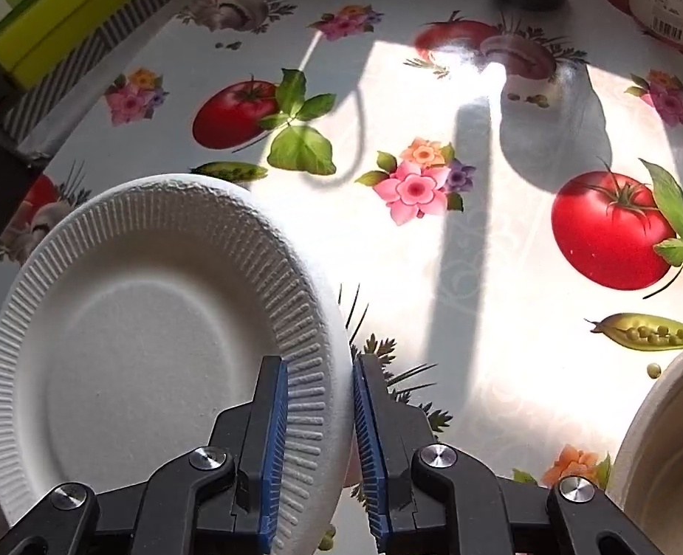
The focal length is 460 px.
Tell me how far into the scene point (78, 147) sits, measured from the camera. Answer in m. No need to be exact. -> Seen from the camera, point (78, 147) lies at a depth of 0.31m.
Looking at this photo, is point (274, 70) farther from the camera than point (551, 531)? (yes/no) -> Yes.
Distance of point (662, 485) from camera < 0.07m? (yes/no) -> No.
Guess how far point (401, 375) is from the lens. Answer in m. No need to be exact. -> The depth of point (401, 375) is 0.19m.
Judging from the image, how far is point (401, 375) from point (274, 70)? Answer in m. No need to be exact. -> The distance from point (401, 375) to point (274, 70) is 0.24m.
